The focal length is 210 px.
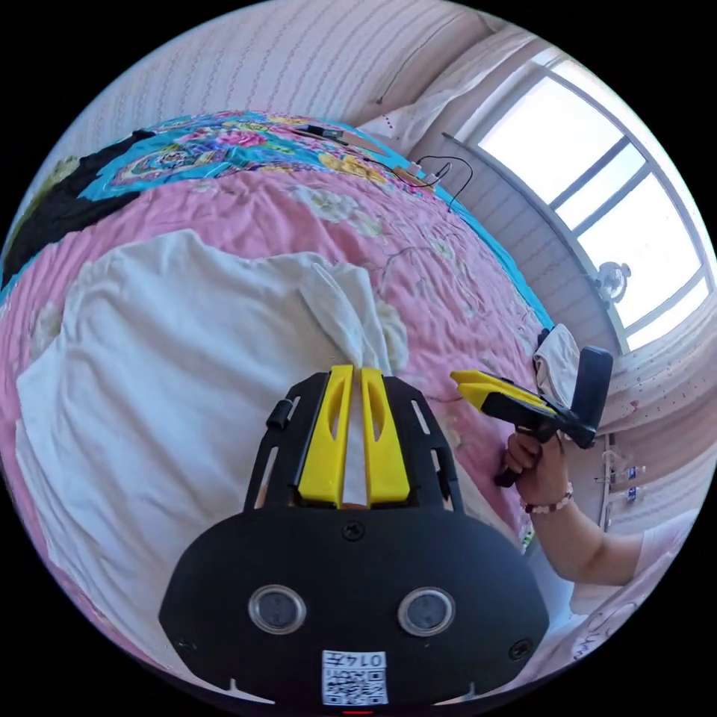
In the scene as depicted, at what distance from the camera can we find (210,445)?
0.125 metres

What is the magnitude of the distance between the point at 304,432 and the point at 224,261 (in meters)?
0.189

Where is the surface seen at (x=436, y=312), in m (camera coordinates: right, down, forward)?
(0.114, -0.082, 0.306)

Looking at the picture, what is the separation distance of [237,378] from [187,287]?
0.102 m

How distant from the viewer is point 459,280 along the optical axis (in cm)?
39.4

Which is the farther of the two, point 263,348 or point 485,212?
point 485,212

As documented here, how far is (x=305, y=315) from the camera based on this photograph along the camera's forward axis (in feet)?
0.635

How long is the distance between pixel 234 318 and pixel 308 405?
12.9 centimetres

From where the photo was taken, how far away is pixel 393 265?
0.292 meters

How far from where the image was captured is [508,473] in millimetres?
214

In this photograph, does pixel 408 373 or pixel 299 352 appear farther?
pixel 408 373

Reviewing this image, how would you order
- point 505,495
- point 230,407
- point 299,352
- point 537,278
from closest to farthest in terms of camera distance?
point 230,407
point 299,352
point 505,495
point 537,278

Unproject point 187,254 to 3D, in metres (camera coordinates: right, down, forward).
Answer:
(-0.172, -0.109, 0.146)

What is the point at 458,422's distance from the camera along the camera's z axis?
0.234 meters

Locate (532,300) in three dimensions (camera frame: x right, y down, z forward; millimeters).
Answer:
(727, -278, 699)

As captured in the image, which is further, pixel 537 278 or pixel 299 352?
pixel 537 278

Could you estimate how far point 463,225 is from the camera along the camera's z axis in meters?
0.632

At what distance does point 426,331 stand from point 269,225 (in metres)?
0.254

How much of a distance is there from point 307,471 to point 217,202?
0.359m

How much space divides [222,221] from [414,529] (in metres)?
0.329

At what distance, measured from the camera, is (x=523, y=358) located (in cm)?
40.8

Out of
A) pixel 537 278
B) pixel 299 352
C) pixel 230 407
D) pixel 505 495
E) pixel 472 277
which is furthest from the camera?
pixel 537 278

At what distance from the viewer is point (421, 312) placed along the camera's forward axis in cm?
28.7
